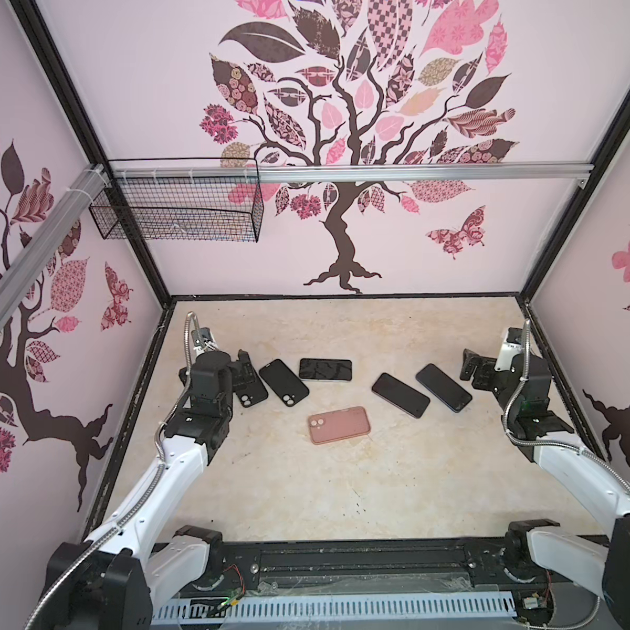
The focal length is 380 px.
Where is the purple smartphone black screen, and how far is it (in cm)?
(409, 399), 99.7 cm
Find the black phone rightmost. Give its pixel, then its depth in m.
(430, 376), 1.036 m
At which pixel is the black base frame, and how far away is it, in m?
(391, 569), 0.761 m
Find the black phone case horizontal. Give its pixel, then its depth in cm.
(345, 369), 106.0 cm
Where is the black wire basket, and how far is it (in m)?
(126, 207), 0.975 m
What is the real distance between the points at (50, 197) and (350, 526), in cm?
91.4
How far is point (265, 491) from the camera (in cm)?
85.1
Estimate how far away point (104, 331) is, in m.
0.951
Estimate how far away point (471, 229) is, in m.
1.120
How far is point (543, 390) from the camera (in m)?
0.644
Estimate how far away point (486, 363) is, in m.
0.766
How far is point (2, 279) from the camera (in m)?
0.645
